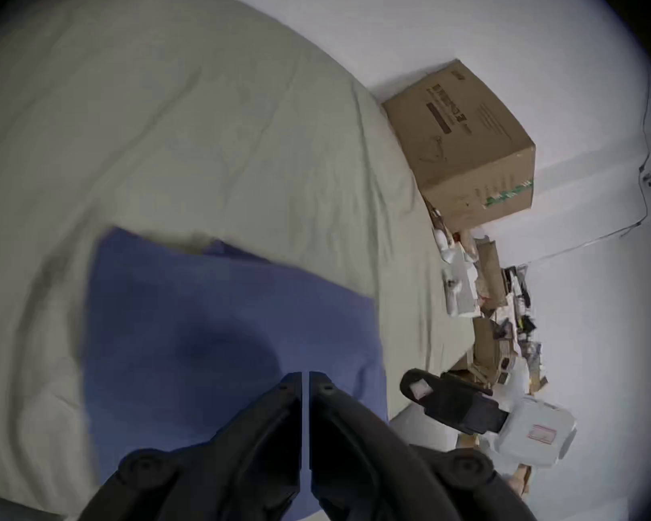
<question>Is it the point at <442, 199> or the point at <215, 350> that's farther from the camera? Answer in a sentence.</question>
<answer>Comparing how far the point at <442, 199> and the point at <215, 350> are from the camera, the farther is the point at <442, 199>.</answer>
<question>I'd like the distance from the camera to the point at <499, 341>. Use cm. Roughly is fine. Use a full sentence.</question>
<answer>The distance from the camera to the point at <499, 341> comes out to 125 cm.</answer>
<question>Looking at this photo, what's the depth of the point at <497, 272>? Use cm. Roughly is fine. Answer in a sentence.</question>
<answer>By my estimate, the point at <497, 272> is 138 cm from the camera.</answer>
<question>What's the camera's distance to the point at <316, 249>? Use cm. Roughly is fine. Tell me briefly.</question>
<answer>The scene depth at the point at <316, 249> is 24 cm.</answer>
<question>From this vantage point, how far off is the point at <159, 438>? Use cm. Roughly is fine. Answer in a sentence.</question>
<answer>Along the camera's viewing axis, the point at <159, 438> is 8 cm out.</answer>
